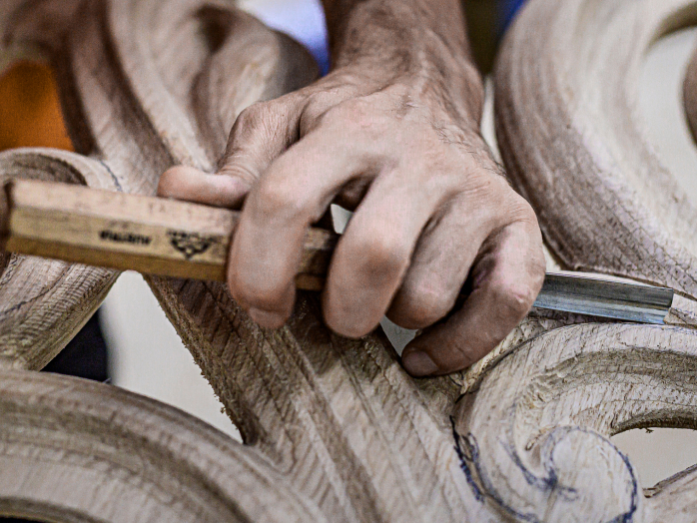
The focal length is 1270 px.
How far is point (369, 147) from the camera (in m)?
0.511
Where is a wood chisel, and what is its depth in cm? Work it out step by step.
Position in the image: (210, 240)
Edges: (10, 215), (669, 304)
Apparent size = sqrt((669 - 10)^2 + (304 - 215)^2) = 665 px
Actual size ≈ 24.5 cm
Depth = focal length * actual size / apparent size = 1270 * 24.5 / 665 = 46.8 cm
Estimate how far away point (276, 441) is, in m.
0.507
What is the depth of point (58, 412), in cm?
50.0
